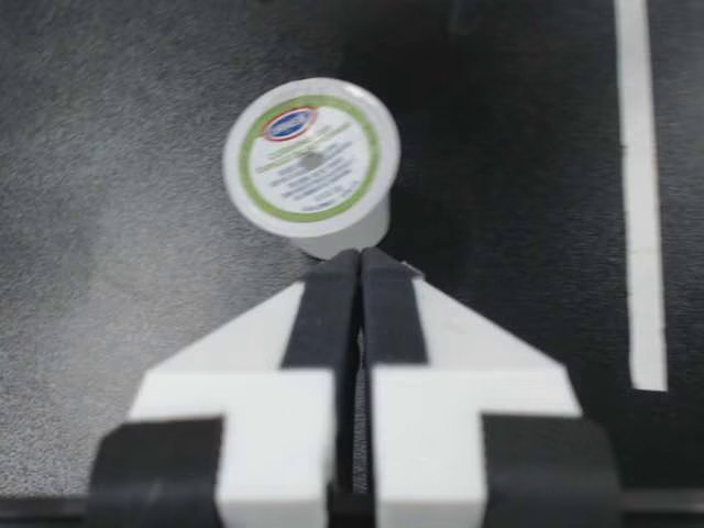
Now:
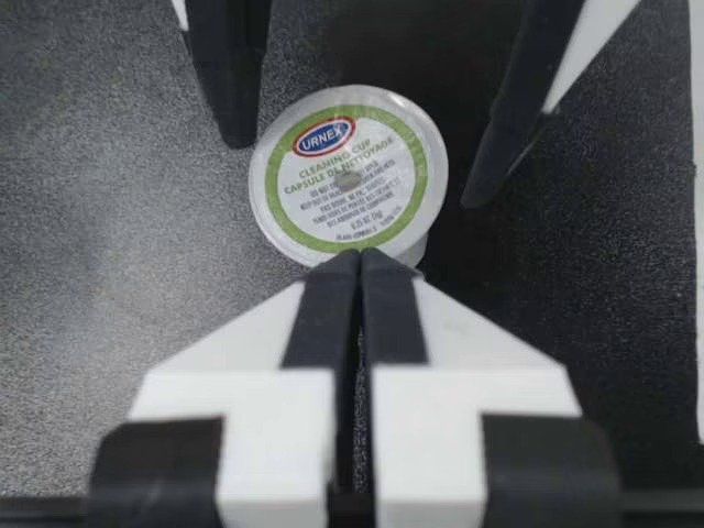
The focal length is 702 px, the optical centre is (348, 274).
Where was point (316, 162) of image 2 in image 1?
[283, 145]
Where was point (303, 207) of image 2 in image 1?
[273, 184]
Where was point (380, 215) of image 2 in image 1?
[340, 188]
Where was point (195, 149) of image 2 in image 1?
[179, 145]
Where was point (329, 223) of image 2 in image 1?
[296, 197]
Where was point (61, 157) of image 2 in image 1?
[58, 156]
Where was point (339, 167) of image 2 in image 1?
[304, 149]
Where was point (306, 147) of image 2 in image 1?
[274, 133]
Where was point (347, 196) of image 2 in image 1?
[311, 174]
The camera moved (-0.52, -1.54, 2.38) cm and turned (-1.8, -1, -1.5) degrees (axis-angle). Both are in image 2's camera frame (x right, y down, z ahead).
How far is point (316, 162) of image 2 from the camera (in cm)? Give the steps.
Same point in image 1: (283, 145)
Lens distortion: small
Without the rotation = (283, 145) rotated by (1.8, 1, 1.5) degrees = (299, 121)
Parallax in y = 121 - 162 = -41 px
Pixels from centre = 121 - 274 = -153 px
Depth = (focal length × move down - pixels from centre × move ahead) / parallax = (702 × (-1.54) - (-153) × 2.38) / (-41) = (-1081.08 - (-364.14)) / (-41) = -716.94 / (-41) = 17.5 cm
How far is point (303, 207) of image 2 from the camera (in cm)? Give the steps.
Same point in image 1: (273, 184)
Lens distortion: small
Without the rotation = (273, 184) rotated by (1.8, 1, 1.5) degrees = (288, 160)
Parallax in y = 160 - 207 = -47 px
Pixels from centre = 160 - 274 = -114 px
Depth = (focal length × move down - pixels from centre × move ahead) / parallax = (702 × (-1.54) - (-114) × 2.38) / (-47) = (-1081.08 - (-271.32)) / (-47) = -809.76 / (-47) = 17.2 cm
